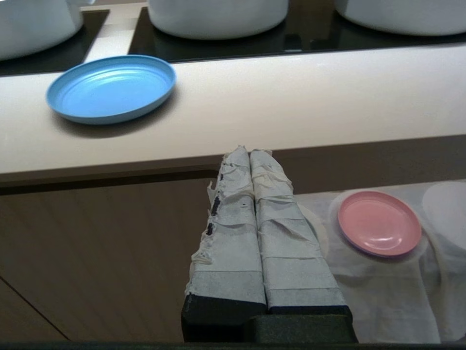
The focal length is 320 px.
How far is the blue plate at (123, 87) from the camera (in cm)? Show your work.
Physical span: about 19.3 cm
Opposite edges: (47, 103), (175, 77)
Span in the image = sqrt((175 - 47)^2 + (103 - 77)^2) = 131 px
Depth = focal length * physical span / span in the image = 320 * 19.3 / 131 = 47.1 cm
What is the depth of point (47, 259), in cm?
51.9
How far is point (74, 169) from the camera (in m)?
0.393
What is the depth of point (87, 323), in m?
0.716
